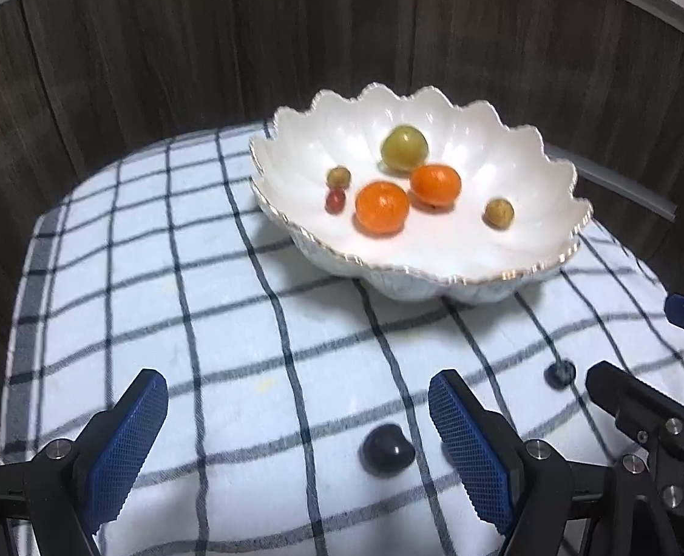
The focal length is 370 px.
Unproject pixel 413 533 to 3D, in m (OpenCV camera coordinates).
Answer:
(0.041, 0.131, 0.158)

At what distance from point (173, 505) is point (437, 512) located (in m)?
0.141

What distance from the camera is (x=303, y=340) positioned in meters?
0.240

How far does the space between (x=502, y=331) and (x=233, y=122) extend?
0.749m

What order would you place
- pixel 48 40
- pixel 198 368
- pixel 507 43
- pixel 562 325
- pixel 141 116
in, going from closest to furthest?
pixel 198 368 → pixel 562 325 → pixel 48 40 → pixel 507 43 → pixel 141 116

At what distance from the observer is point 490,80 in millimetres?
539

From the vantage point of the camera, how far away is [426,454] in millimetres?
190

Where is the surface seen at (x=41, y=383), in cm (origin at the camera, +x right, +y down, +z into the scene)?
(-20.7, 7.6, 19.0)

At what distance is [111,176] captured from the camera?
0.363 m

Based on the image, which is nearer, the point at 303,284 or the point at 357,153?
the point at 303,284

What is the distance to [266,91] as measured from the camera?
0.732 metres

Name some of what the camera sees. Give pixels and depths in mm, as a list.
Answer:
- dark grape (386, 457): 172 mm

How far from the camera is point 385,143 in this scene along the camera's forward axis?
34.1 centimetres

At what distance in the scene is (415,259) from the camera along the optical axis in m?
0.284

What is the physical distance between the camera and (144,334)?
231 mm

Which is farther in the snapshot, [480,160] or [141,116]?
[141,116]

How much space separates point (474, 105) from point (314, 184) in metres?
0.200

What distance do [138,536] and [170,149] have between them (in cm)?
41.1
